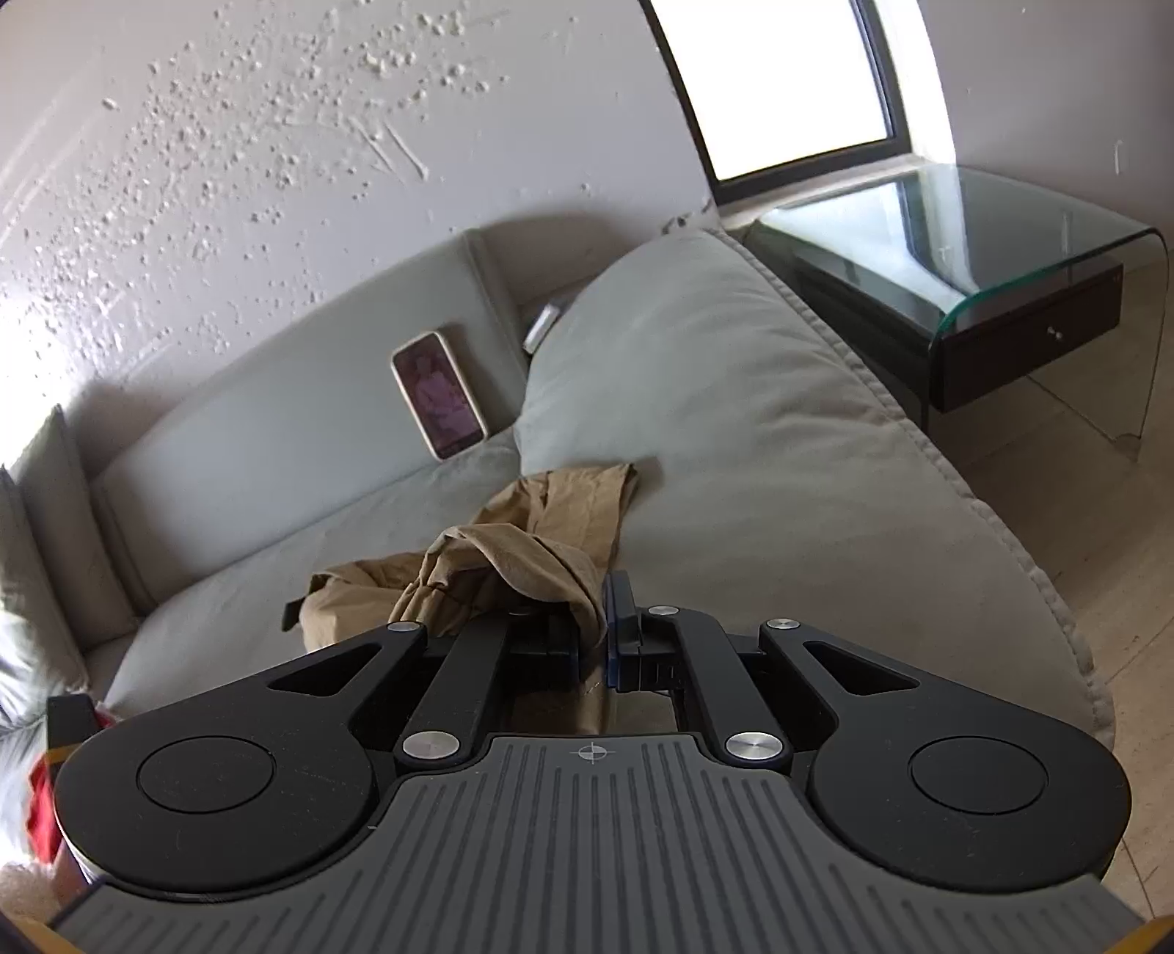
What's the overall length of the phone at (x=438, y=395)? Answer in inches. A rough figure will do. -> 6
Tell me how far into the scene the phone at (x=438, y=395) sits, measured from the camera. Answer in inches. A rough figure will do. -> 27
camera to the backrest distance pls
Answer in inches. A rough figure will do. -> 28
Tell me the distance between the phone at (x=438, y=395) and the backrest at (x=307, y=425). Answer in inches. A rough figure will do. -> 9
